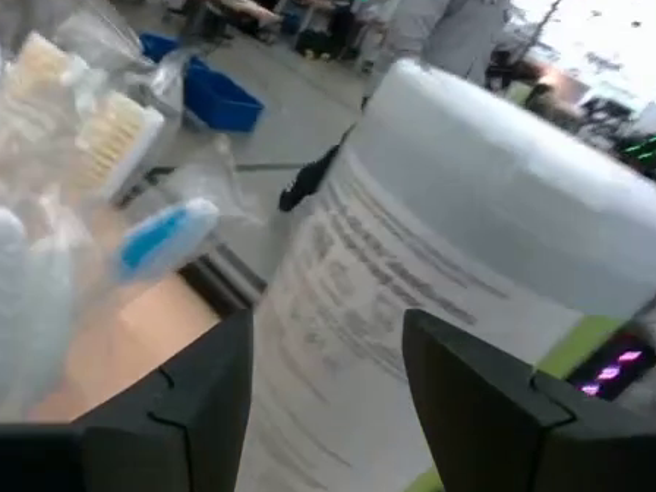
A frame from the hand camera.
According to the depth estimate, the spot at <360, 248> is 0.137 metres from the camera.
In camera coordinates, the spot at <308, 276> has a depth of 0.153 metres.
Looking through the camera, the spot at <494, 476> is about 0.072 metres away.
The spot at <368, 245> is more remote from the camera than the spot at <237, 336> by 0.047 metres.
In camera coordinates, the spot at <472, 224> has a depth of 0.119 metres.
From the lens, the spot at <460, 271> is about 0.123 metres away.
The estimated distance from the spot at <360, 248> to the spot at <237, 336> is 0.058 metres.
